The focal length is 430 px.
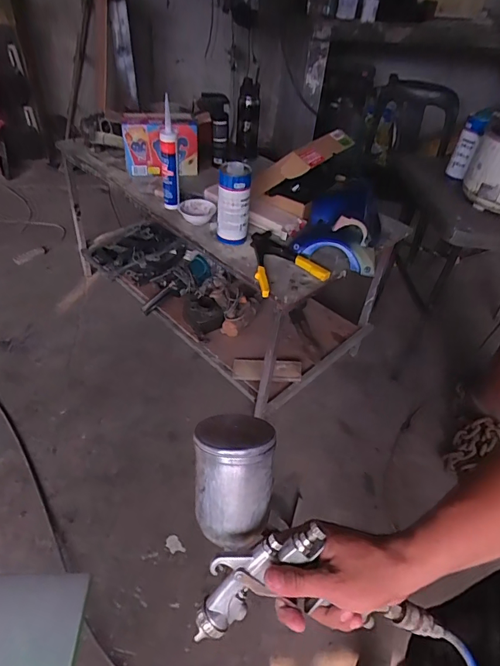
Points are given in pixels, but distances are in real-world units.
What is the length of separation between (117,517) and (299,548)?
1041mm

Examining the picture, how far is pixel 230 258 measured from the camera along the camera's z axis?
1.143 meters

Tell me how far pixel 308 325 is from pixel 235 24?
5.314 feet

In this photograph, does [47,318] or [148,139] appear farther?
[47,318]

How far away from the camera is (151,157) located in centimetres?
140.6

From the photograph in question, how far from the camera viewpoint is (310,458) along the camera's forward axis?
1.364m

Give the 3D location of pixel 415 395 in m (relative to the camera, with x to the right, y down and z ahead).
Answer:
(0.633, 0.238, 1.643)

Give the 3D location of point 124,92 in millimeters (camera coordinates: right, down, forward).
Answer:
(-686, -1316, 2353)

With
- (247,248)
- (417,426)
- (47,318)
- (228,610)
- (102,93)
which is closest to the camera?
(228,610)

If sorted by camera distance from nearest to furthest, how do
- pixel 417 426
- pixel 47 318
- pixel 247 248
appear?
pixel 247 248, pixel 417 426, pixel 47 318

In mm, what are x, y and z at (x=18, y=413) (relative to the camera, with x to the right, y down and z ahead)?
(-778, 270, 1446)

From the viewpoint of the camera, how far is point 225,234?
1.177 m

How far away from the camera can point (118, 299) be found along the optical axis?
5.789ft

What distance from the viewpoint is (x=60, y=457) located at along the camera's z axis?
53.62 inches

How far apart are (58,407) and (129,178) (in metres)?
0.823

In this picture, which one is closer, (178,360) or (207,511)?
(207,511)

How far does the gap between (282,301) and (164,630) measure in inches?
33.14

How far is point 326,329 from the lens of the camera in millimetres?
1673

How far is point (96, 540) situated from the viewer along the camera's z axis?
1.203 metres

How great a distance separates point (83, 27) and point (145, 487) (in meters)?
2.246

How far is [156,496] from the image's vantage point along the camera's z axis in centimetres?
128.2

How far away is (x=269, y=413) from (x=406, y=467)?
1.591 ft

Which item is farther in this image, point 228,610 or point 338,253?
point 338,253
